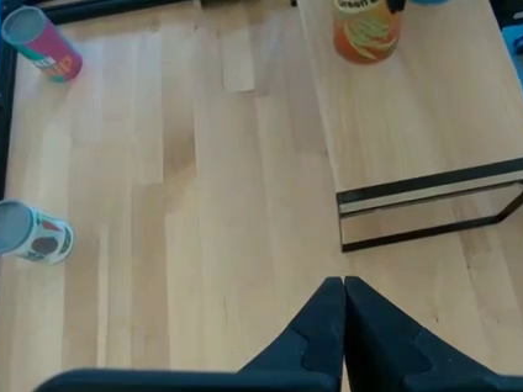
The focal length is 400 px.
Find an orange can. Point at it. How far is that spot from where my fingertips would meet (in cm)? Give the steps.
Where the fingertips would meet: at (340, 296), depth ≈ 11.0 cm
Orange can: at (365, 28), depth ≈ 37.1 cm
Forward = object depth - fingertip depth = 37.1 - 11.0 = 26.1 cm
Right of the fingertips ≈ 4.8 cm
Down from the fingertips ≈ -20.4 cm
Total distance = sqrt(forward^2 + right^2 + down^2) = sqrt(26.1^2 + 4.8^2 + (-20.4)^2) = 33.5 cm
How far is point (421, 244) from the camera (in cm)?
50.3
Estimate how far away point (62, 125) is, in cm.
60.6
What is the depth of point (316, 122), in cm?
56.6
